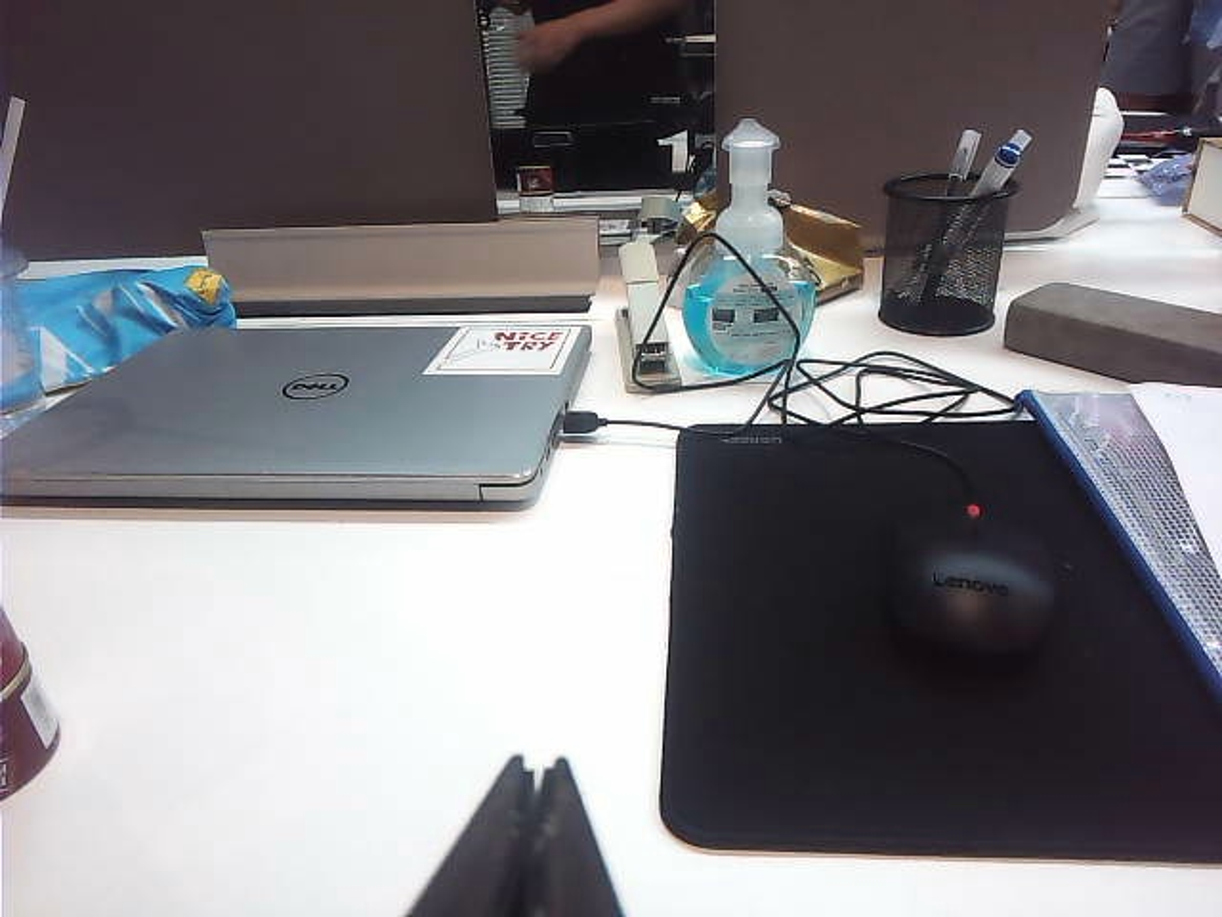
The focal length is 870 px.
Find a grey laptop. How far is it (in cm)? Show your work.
Position in the image: (319, 415)
Edges: (44, 414), (562, 414)
Span in pixels = 562 - 44 = 518 px
Physical span ~ 31.9 cm
Distance = focal length * physical span / span in pixels = 870 * 31.9 / 518 = 53.6 cm
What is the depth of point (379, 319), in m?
0.723
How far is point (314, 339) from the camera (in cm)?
62.6
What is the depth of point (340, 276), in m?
0.802
